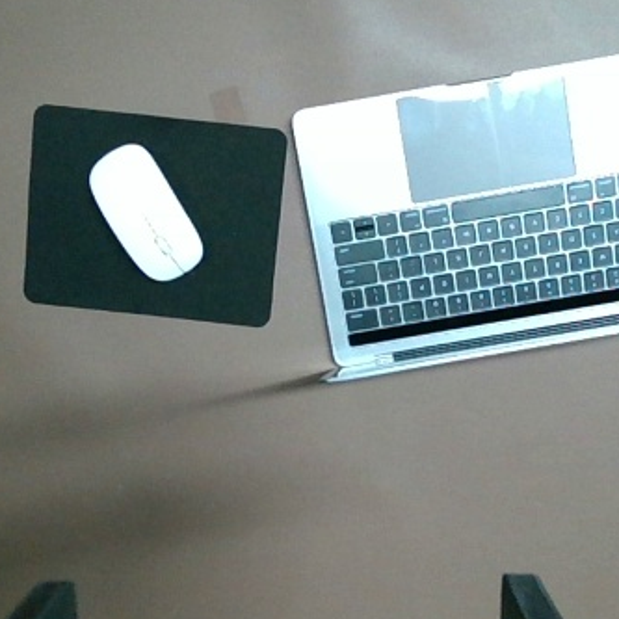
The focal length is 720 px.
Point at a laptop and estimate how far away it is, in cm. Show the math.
Pixel: (491, 216)
Opposite edges: (489, 78), (535, 345)
Apparent size = √((535 − 489)² + (345 − 78)²) = 271 px
Actual size ≈ 22.1 cm
Depth = focal length × actual size ÷ apparent size = 720 × 22.1 ÷ 271 = 58.7 cm
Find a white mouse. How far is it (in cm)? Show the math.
Pixel: (140, 207)
Opposite edges: (108, 153), (182, 276)
Apparent size = √((182 − 108)² + (276 − 153)²) = 144 px
Actual size ≈ 11.2 cm
Depth = focal length × actual size ÷ apparent size = 720 × 11.2 ÷ 144 = 56.0 cm
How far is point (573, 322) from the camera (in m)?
0.599
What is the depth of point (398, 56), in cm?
57.4
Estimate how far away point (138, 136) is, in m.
0.583
